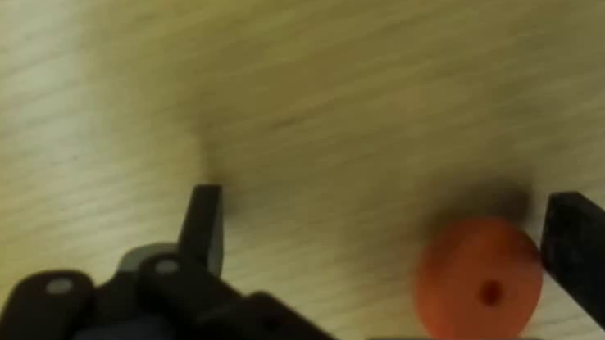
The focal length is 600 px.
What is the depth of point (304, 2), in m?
0.147
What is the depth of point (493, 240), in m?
0.153
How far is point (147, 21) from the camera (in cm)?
15.0
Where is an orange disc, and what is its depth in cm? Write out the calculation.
Position in the image: (478, 274)
Opposite edges: (415, 278), (542, 278)
Apparent span = 542 - 415 = 127 px
Actual span: about 3.2 cm
Distance = focal length * actual span / apparent span = 600 * 3.2 / 127 = 15.1 cm
